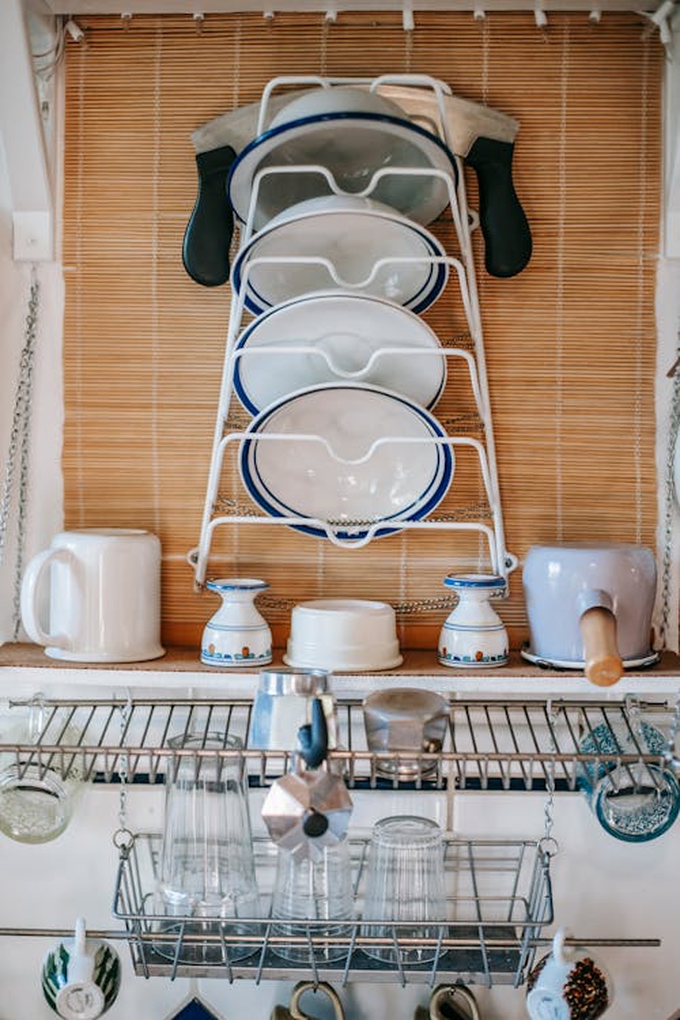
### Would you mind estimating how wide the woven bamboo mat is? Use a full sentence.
The breadth of the woven bamboo mat is about 0.49 m.

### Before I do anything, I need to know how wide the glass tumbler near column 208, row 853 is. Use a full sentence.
The breadth of the glass tumbler near column 208, row 853 is about 0.07 m.

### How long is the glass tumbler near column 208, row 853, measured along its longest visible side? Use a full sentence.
Measured end to end, the glass tumbler near column 208, row 853 is approximately 0.17 m.

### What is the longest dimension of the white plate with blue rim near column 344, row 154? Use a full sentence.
The true length of the white plate with blue rim near column 344, row 154, not its pixel size, is 0.17 m.

